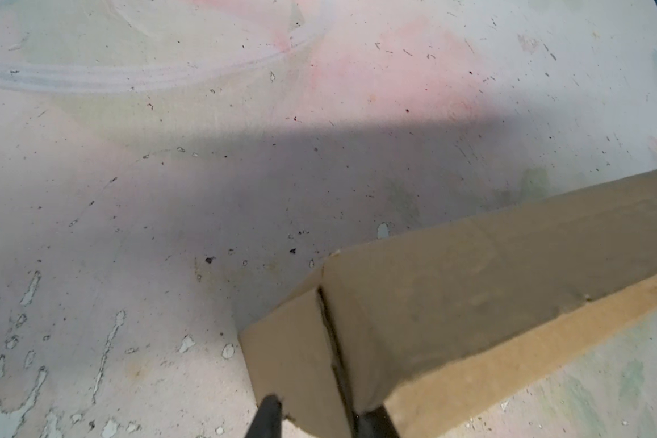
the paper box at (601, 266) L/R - Right
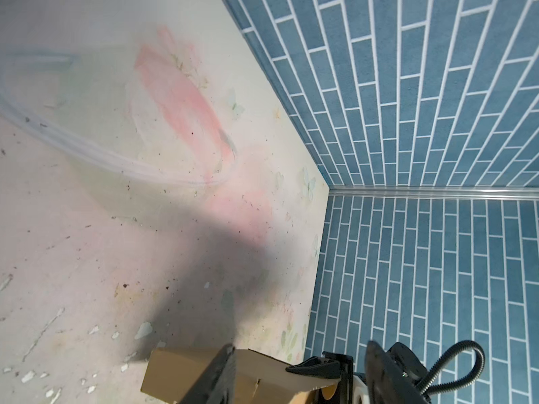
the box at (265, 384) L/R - Left
